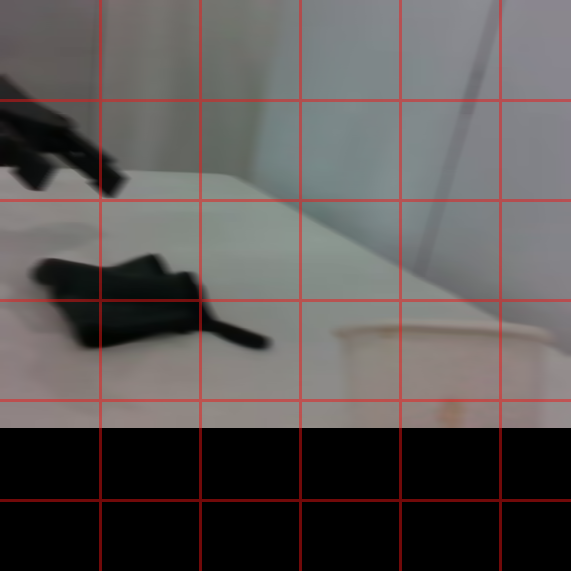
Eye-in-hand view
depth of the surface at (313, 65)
30.9 inches
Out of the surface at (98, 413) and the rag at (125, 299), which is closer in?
The surface at (98, 413)
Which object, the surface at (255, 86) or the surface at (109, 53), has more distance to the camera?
The surface at (109, 53)
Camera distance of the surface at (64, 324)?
14.5 inches
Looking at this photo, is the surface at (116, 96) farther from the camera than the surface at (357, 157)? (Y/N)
Y
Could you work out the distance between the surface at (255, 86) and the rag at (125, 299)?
28.9 inches
